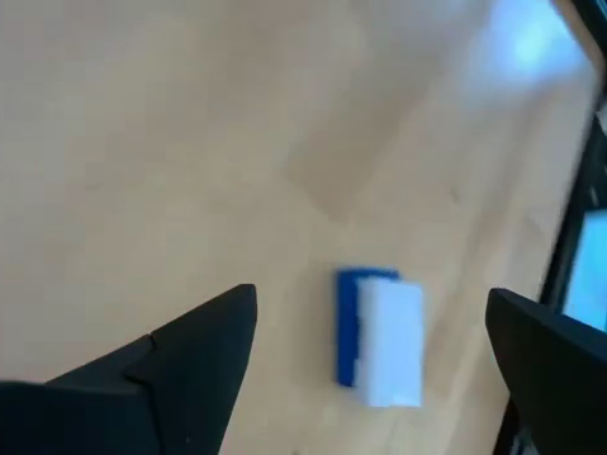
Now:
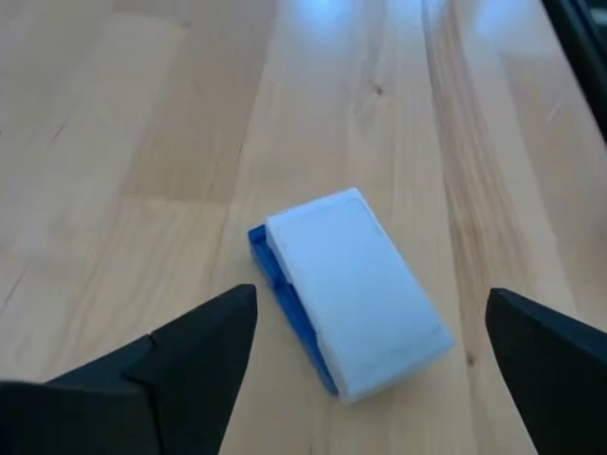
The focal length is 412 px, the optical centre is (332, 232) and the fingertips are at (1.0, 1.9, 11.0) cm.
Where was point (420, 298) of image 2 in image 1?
[418, 375]
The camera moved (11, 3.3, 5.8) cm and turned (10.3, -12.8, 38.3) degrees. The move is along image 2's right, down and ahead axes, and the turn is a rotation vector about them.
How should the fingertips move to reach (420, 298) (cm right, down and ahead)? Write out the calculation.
Match in image 1: (418, 375)
Lens distortion: small
Corrected for the turn = (418, 375) rotated by (-10.3, 12.8, -38.3) degrees = (636, 343)
Disparity in x = 636 - 420 = 216 px
Pixels from centre = 636 - 332 = 304 px
Depth = (focal length * move right - pixels from centre * move ahead) / disparity = (412 * 11 - 304 * 5.8) / 216 = (4532 - 1763.2) / 216 = 2768.8 / 216 = 12.8 cm
Right of the camera = (x - centre x) * depth / focal length = (420 - 332) * 12.8 / 412 = 2.7 cm
Down from the camera = (y - centre y) * depth / focal length = (298 - 232) * 12.8 / 412 = 2.1 cm
Offset = (right, down, depth) - fingertips = (2.7, 2.1, 12.8) - (1.0, 1.9, 11.0) = (1.7, 0.2, 1.8) cm
If I closed now, would that point be between the fingertips? no
